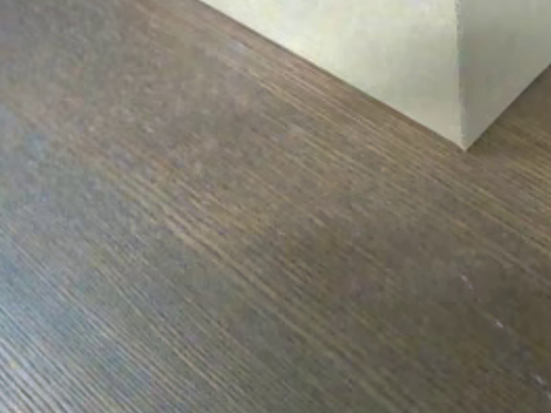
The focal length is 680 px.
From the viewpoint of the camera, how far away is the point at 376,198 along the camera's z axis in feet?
0.764

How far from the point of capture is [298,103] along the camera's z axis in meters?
0.268

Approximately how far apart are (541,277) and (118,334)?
0.445 feet

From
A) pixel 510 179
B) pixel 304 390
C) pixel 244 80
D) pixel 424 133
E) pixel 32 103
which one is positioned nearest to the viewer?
pixel 304 390

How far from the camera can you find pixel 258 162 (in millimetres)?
256

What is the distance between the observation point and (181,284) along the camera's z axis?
23.5cm

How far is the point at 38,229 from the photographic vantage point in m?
0.265

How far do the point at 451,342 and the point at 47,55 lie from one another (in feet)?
0.725

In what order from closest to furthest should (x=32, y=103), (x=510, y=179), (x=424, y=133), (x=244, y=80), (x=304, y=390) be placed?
(x=304, y=390)
(x=510, y=179)
(x=424, y=133)
(x=244, y=80)
(x=32, y=103)

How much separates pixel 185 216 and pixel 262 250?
3.4 centimetres

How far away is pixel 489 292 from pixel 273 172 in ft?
0.298

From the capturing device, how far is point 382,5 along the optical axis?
8.30 inches

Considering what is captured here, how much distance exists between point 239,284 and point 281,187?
3.9cm

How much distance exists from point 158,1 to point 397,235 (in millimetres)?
171

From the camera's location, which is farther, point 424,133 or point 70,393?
point 424,133

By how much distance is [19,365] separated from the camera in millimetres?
233

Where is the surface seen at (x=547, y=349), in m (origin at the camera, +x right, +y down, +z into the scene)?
(0.079, 0.041, 0.186)

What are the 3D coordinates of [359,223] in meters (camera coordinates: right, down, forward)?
(0.029, 0.006, 0.229)

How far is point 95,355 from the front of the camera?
0.228m

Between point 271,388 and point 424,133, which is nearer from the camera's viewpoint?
point 271,388

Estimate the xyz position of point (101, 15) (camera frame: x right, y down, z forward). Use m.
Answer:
(-0.075, -0.085, 0.329)

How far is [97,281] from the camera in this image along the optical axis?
0.800ft

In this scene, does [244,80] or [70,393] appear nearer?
[70,393]
